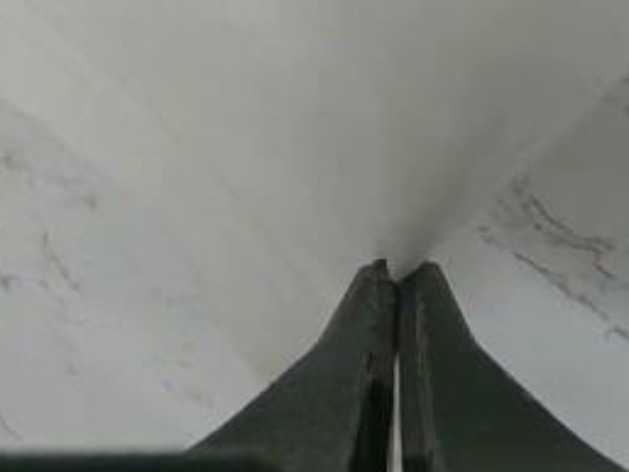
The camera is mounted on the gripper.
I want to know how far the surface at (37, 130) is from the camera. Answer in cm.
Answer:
22.2 cm
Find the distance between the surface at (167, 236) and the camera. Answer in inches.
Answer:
8.6 in
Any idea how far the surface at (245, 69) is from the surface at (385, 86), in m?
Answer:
0.029 m
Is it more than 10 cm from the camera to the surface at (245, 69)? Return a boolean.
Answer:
true
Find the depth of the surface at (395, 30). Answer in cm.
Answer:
15.4 cm
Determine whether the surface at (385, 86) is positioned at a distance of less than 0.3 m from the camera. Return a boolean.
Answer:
true
